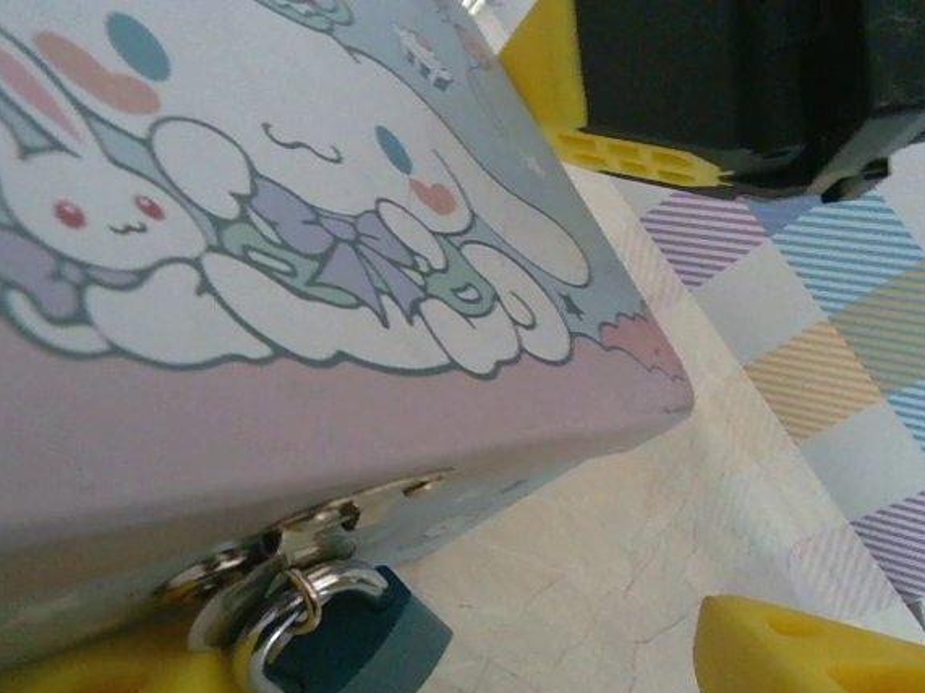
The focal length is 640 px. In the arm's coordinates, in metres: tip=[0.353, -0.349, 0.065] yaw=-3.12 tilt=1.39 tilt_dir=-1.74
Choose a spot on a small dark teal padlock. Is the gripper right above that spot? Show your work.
Small dark teal padlock: pixel (362, 667)
Spot straight below the gripper: (441, 654)
Gap right in the picture ≈ -0.016 m
Gap up in the picture ≈ -0.009 m
Picture right, in the arm's axes = (cos(yaw), sin(yaw)) = (cos(-3.12), sin(-3.12)) = (-1.000, -0.022)
Picture up, in the arm's axes = (-sin(yaw), cos(yaw)) = (0.022, -1.000)
Move = gap right · picture right + gap up · picture up = -0.016 · (-1.000, -0.022) + (-0.009) · (0.022, -1.000) = (0.016, 0.009) m
Goal = tip + move = (0.353, -0.349) + (0.016, 0.009) = (0.369, -0.340) m
Distance to move = √(0.016² + 0.009²) = 0.018 m
Lined up (within 0.02 m)? 0.018 < 0.02, so yes
